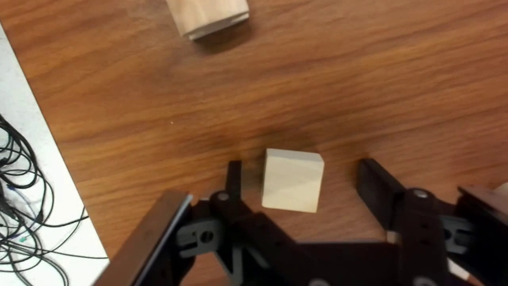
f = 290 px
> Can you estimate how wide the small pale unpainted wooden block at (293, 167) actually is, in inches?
about 1.1 inches
